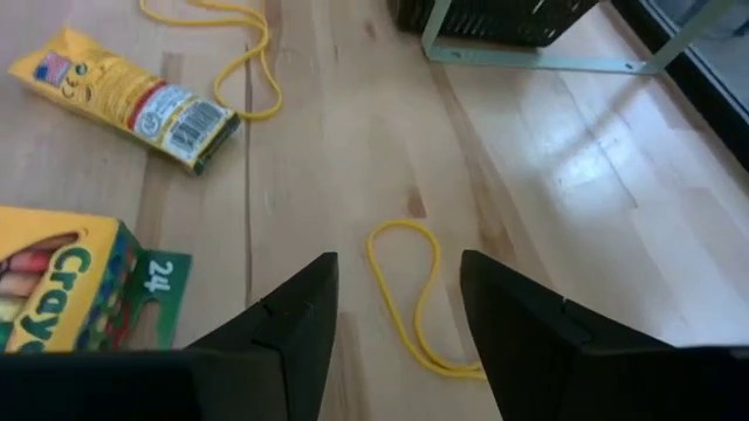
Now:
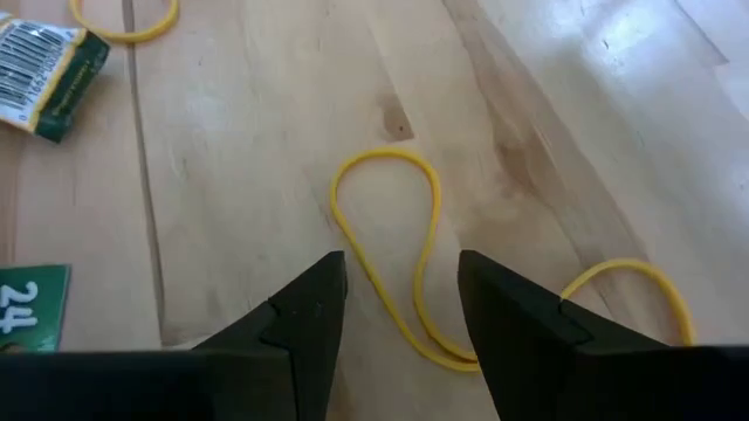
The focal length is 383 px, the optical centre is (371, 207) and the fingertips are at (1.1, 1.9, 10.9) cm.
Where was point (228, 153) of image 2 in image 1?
[303, 203]
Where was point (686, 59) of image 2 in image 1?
[612, 201]
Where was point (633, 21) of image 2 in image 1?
[580, 168]
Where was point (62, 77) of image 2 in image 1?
[215, 136]
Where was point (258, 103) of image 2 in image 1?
[325, 175]
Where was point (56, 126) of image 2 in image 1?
[202, 165]
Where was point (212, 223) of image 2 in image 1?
[287, 247]
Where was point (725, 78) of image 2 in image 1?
[635, 218]
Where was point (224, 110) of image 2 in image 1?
[303, 175]
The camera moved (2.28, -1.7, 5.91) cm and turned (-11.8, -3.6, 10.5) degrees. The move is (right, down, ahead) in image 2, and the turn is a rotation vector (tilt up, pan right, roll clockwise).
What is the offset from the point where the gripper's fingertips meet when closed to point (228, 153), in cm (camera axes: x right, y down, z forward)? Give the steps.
Match in image 1: (303, 203)
Lens distortion: small
With the camera's turn undone = (303, 203) rotated by (11.8, 3.6, -10.5) degrees = (320, 134)
Shift in x = 320 - 228 = 92 px
Pixels from centre = 320 - 371 = -51 px
Depth = (focal length * move right - pixels from centre * move ahead) / shift = (383 * 2.28 - (-51) * 5.91) / 92 = (873.24 - (-301.41)) / 92 = 1174.65 / 92 = 12.8 cm
Right of the camera = (x - centre x) * depth / focal length = (228 - 371) * 12.8 / 383 = -4.8 cm
Down from the camera = (y - centre y) * depth / focal length = (153 - 207) * 12.8 / 383 = -1.8 cm
Offset = (right, down, depth) - fingertips = (-4.8, -1.8, 12.8) - (1.1, 1.9, 10.9) = (-5.9, -3.7, 1.9) cm
Between the fingers? no
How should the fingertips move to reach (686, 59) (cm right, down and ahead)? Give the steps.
Match in image 1: (612, 201)
Lens distortion: small
With the camera's turn undone = (612, 201) rotated by (11.8, 3.6, -10.5) degrees = (644, 69)
Shift in x = 644 - 686 = -42 px
Pixels from centre = 644 - 371 = 273 px
Depth = (focal length * move right - pixels from centre * move ahead) / shift = (383 * 2.28 - 273 * 5.91) / (-42) = (873.24 - 1613.43) / (-42) = -740.19 / (-42) = 17.6 cm
Right of the camera ~ 14.7 cm
Down from the camera ~ -6.9 cm
Offset = (right, down, depth) - fingertips = (14.7, -6.9, 17.6) - (1.1, 1.9, 10.9) = (13.6, -8.8, 6.7) cm
Between the fingers? no
